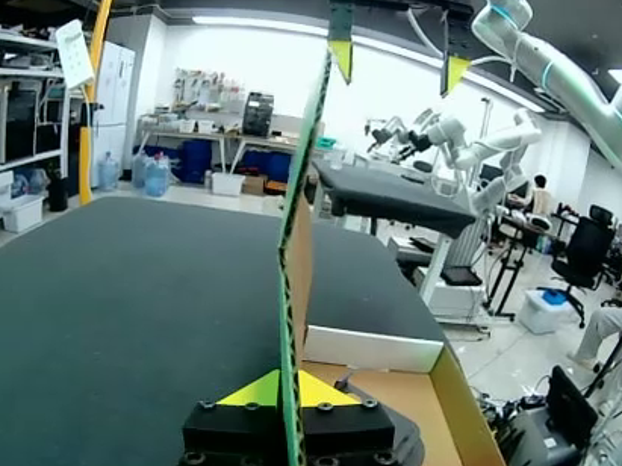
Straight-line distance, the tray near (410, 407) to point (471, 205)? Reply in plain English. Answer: As the crow flies, the tray near (410, 407) to point (471, 205) is 185 centimetres.
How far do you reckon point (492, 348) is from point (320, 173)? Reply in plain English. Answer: A straight line from point (492, 348) to point (320, 173) would be 153 centimetres long.
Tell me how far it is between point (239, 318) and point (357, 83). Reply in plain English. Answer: Taking depth into account, point (239, 318) and point (357, 83) are 483 centimetres apart.
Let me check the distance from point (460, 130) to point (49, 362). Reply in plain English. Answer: Point (49, 362) lies at a distance from point (460, 130) of about 158 centimetres.
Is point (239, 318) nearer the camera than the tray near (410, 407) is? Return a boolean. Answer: False
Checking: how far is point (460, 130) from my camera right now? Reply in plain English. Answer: Point (460, 130) is at a depth of 132 centimetres.
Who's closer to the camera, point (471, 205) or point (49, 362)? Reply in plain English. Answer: Of point (49, 362) and point (471, 205), the one nearer the lens is point (49, 362).
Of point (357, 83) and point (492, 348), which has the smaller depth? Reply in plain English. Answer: Between point (357, 83) and point (492, 348), the one more in the foreground is point (492, 348).
